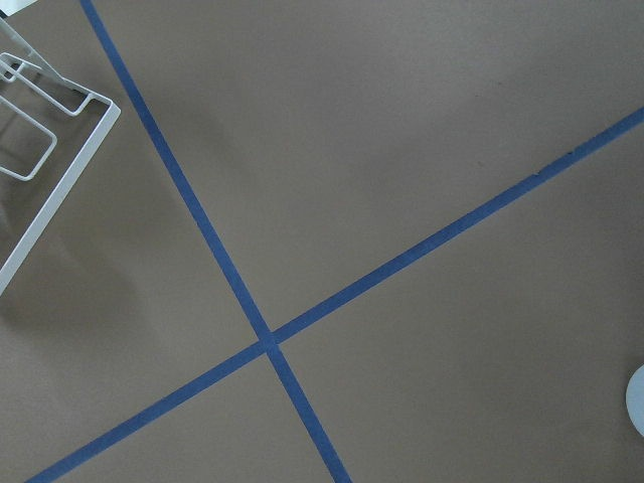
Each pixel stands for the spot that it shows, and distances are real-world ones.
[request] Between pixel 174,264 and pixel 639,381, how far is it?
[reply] ~33.0 centimeters.
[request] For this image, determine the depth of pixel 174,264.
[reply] ~36.1 centimeters.
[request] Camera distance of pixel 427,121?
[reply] ~37.0 centimeters.
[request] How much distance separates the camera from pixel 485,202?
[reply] ~34.8 centimeters.
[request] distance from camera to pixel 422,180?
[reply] ~35.8 centimeters.
